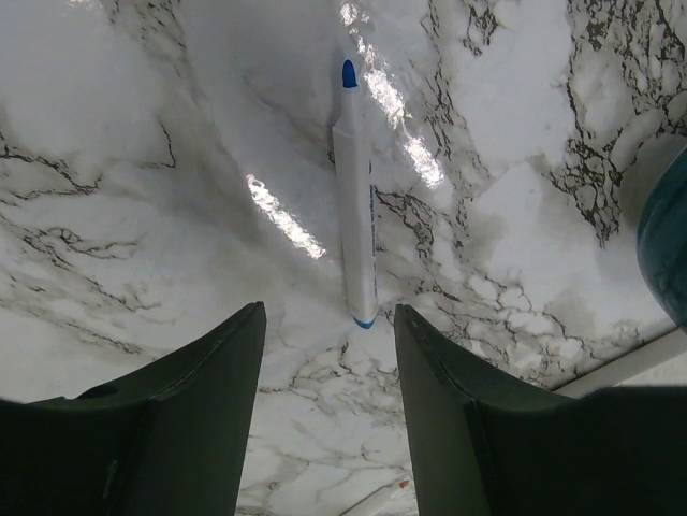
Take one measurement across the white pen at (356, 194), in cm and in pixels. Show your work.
True size ~ 1.3 cm
Endpoints: (337, 196), (372, 193)
Apparent size = sqrt((372 - 337)**2 + (196 - 193)**2) = 35 px
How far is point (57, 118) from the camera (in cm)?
12.0
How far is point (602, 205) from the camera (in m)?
0.183
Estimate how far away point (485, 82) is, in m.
0.137
